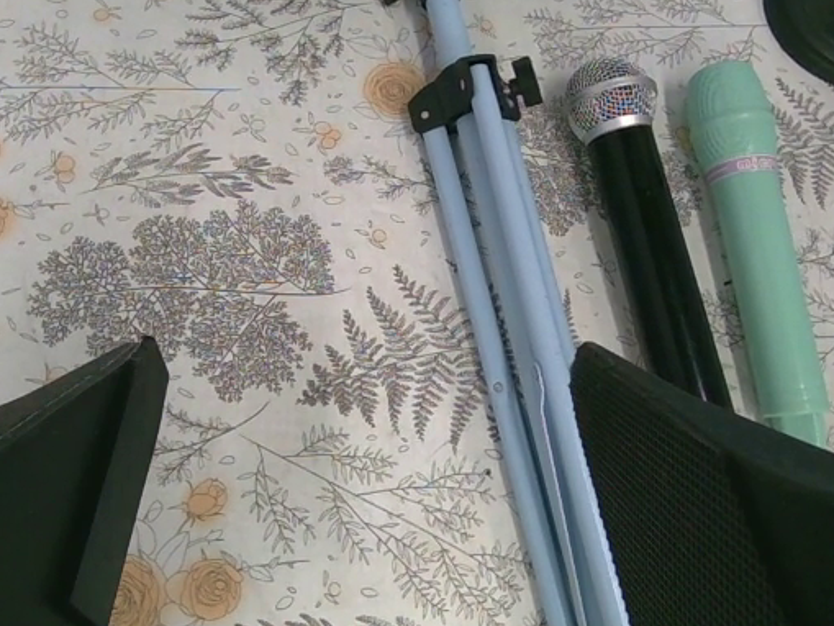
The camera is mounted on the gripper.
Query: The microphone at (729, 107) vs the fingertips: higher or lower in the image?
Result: higher
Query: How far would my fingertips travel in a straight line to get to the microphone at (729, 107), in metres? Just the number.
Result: 0.337
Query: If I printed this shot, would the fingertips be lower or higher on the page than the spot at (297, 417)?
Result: higher
